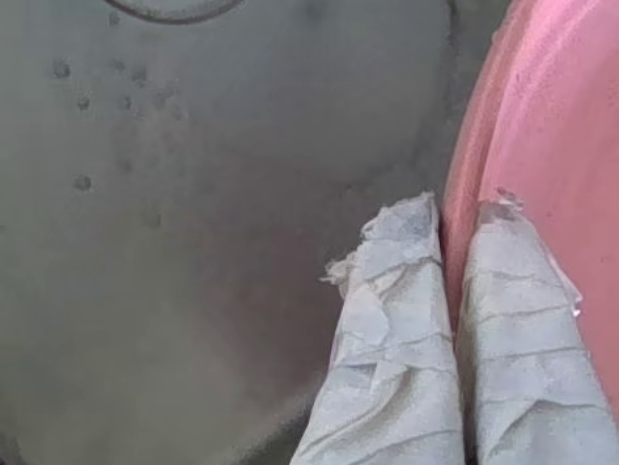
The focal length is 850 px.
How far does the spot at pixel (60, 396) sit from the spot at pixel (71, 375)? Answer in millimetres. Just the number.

12

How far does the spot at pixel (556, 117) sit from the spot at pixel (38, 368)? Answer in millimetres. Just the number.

367

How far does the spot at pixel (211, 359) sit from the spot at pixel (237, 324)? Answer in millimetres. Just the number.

24

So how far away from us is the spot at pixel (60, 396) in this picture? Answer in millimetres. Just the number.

456

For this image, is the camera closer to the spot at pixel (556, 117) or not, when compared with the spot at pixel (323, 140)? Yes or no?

Yes.

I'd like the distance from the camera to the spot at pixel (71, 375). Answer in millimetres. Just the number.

458

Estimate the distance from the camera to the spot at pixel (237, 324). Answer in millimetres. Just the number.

478

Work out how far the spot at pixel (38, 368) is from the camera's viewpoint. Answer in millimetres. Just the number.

454

